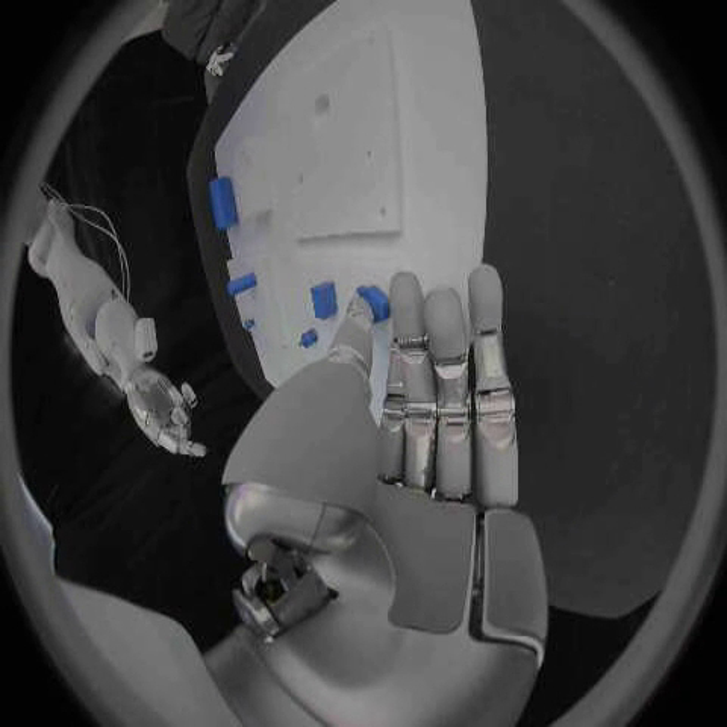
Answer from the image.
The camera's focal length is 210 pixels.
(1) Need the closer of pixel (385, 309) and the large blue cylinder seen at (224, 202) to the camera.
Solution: pixel (385, 309)
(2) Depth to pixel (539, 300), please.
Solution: 8.5 centimeters
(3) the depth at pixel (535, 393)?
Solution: 10.5 centimeters
